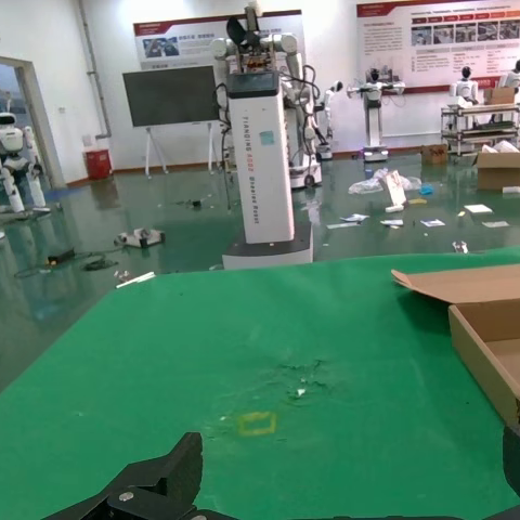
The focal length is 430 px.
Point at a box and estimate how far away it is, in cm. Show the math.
Position in the image: (503, 94)
Opposite edges: (484, 97), (514, 95)
Span in pixels = sqrt((514 - 484)^2 + (97 - 95)^2) = 30 px
Actual span ≈ 36.9 cm
Distance = focal length * actual span / span in pixels = 430 * 36.9 / 30 = 528.9 cm
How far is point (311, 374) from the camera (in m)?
0.49
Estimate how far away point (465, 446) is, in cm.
37.3
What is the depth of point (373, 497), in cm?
33.4
